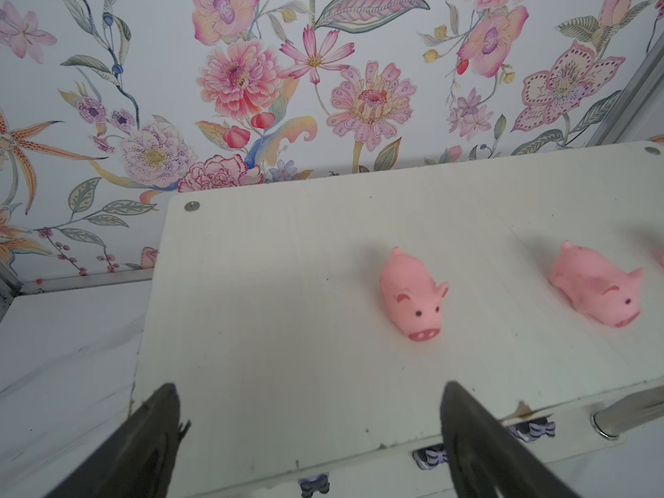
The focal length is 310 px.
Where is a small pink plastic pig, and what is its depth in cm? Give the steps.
Pixel: (412, 294)
Endpoints: (392, 320), (430, 274)
Span in the image = sqrt((430 - 392)^2 + (320 - 274)^2) = 60 px
Real span ≈ 3.3 cm
Depth = focal length * real span / span in the image = 310 * 3.3 / 60 = 17.1 cm
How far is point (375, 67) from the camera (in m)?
0.49
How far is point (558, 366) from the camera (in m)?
0.17
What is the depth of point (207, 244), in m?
0.23
